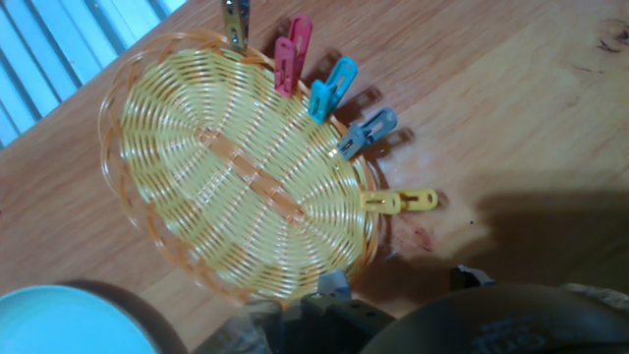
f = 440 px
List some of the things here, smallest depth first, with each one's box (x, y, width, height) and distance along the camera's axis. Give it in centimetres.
yellow clothespin: [360, 189, 78, 25]; 23.2 cm
cyan clothespin: [337, 108, 60, 52]; 24.3 cm
cyan clothespin: [309, 57, 49, 67]; 24.7 cm
pink clothespin: [274, 15, 39, 82]; 25.3 cm
oval wicker basket: [98, 30, 280, 273]; 32.8 cm
light blue plate: [0, 285, 158, 69]; 35.9 cm

